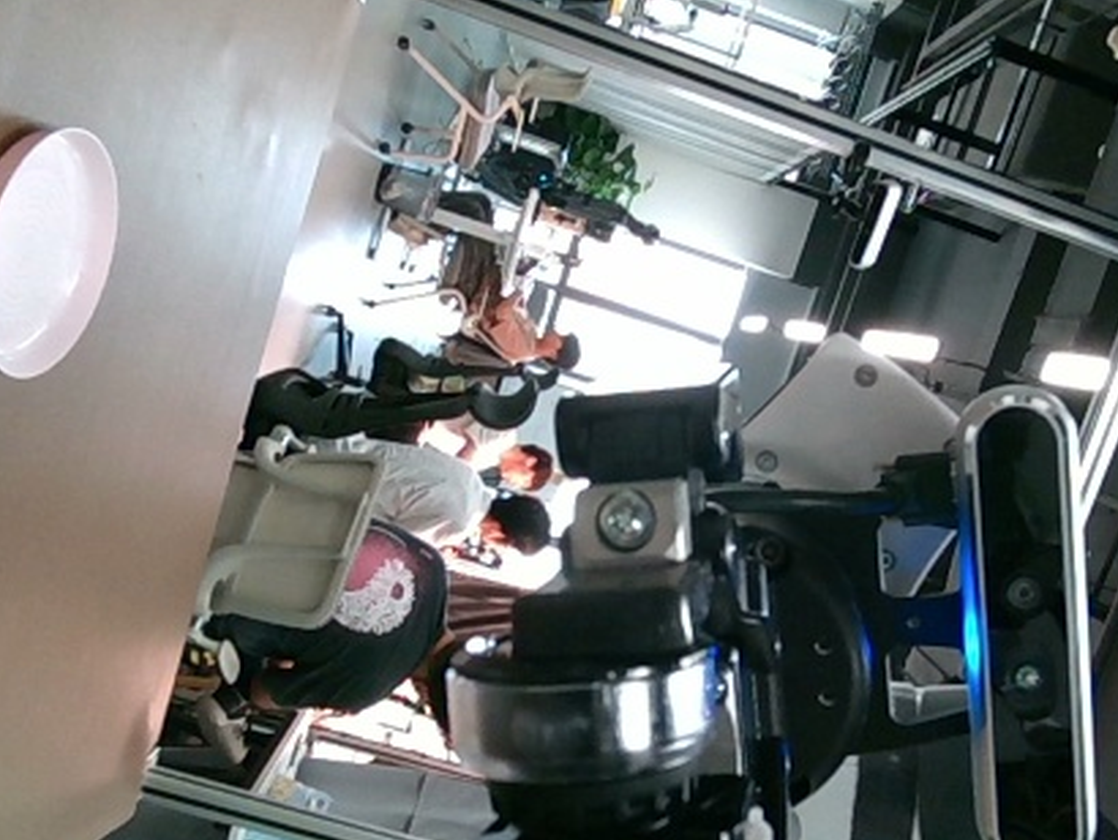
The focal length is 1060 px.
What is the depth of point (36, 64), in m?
0.708
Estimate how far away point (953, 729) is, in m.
0.251
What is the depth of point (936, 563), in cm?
24.5
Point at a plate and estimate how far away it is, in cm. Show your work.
Location: (42, 222)
Edges: (12, 374), (61, 128)
Size in pixels = √((61 - 12)² + (374 - 128)²) = 251 px
Physical size ≈ 17.9 cm
Distance = focal length × physical size / size in pixels = 1060 × 17.9 / 251 = 75.6 cm
